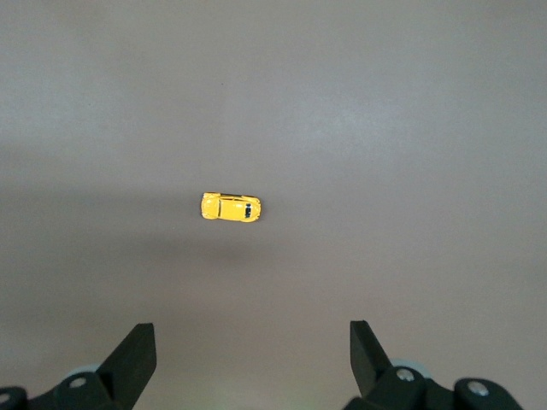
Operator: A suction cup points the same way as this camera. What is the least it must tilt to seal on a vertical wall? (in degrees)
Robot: 81 degrees
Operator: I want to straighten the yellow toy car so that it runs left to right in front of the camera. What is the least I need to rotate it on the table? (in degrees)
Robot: 2 degrees
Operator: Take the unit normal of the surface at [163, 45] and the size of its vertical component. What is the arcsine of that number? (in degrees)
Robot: 90 degrees
